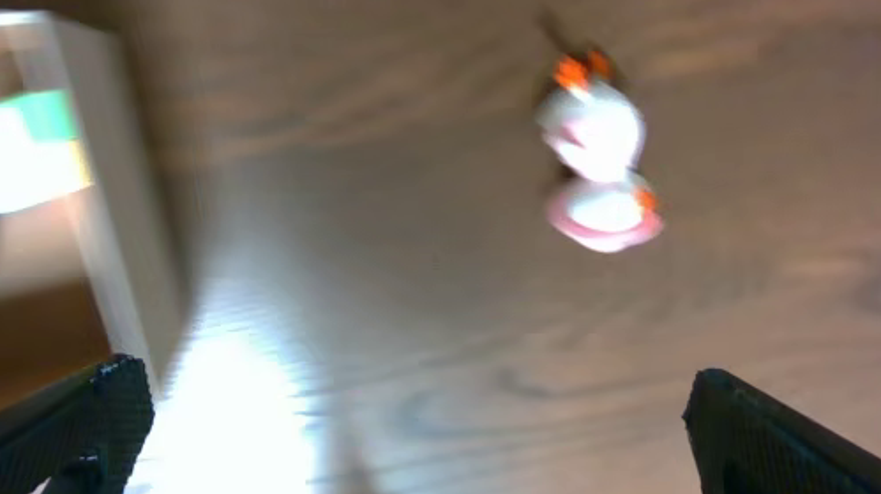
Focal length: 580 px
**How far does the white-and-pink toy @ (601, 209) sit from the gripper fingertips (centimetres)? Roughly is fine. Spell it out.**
Twenty-nine centimetres.

